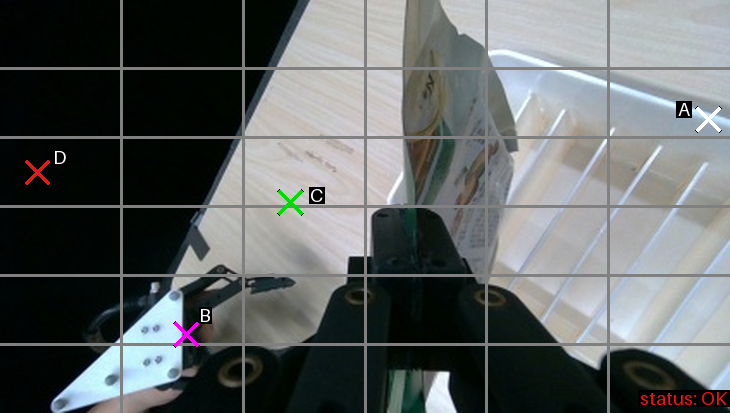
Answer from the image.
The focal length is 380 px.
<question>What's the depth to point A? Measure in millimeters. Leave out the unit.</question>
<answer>176</answer>
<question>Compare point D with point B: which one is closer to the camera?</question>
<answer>point B</answer>
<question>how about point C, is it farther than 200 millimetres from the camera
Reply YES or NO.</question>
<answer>YES</answer>
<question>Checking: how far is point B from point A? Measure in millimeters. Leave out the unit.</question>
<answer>348</answer>
